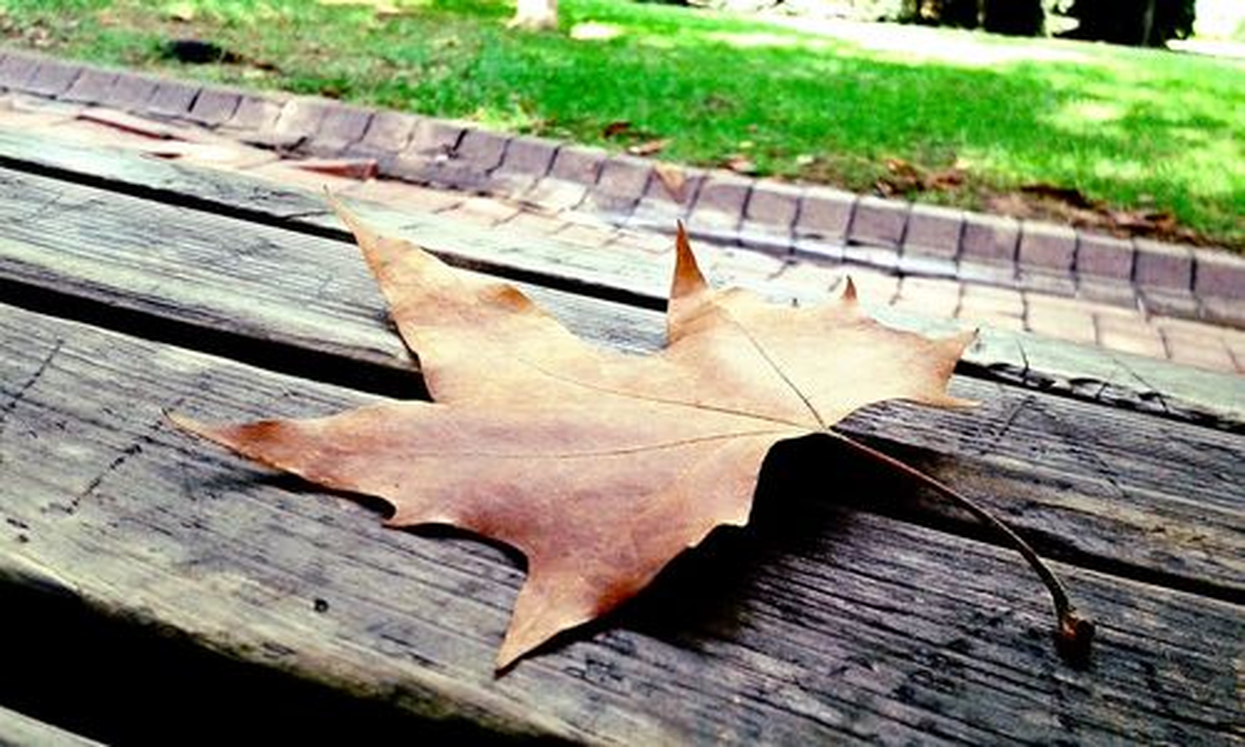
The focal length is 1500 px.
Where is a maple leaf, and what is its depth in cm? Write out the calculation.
Location: (591, 422)
Edge pixels: (187, 429), (949, 377)
Span in the image = √((949 − 187)² + (429 − 377)²) = 764 px
Actual span ≈ 16.8 cm
Distance = focal length × actual span ÷ span in the image = 1500 × 16.8 ÷ 764 = 33.0 cm
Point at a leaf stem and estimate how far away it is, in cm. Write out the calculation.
Location: (1059, 596)
Edge pixels: (827, 429), (1091, 638)
Span in the image = √((1091 − 827)² + (638 − 429)²) = 337 px
Actual span ≈ 6.6 cm
Distance = focal length × actual span ÷ span in the image = 1500 × 6.6 ÷ 337 = 29.4 cm
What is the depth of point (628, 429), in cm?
32.8
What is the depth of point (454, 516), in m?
0.31
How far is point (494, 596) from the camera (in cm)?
29.7
